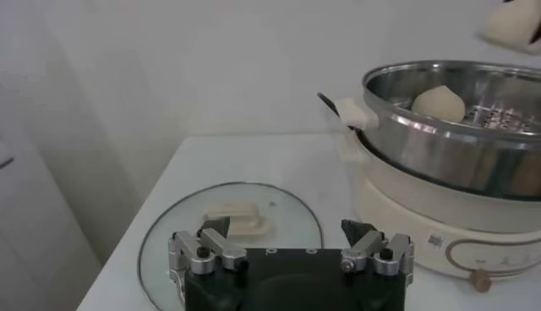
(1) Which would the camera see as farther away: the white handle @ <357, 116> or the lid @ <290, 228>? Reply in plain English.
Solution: Of the pair the white handle @ <357, 116> and the lid @ <290, 228>, the one farther out is the lid.
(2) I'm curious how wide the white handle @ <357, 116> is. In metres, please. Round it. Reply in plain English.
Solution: Edge to edge, the white handle @ <357, 116> spans 0.04 metres.
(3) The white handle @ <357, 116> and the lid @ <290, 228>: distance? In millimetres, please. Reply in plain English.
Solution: The vector from the white handle @ <357, 116> to the lid @ <290, 228> has a length of 213 millimetres.
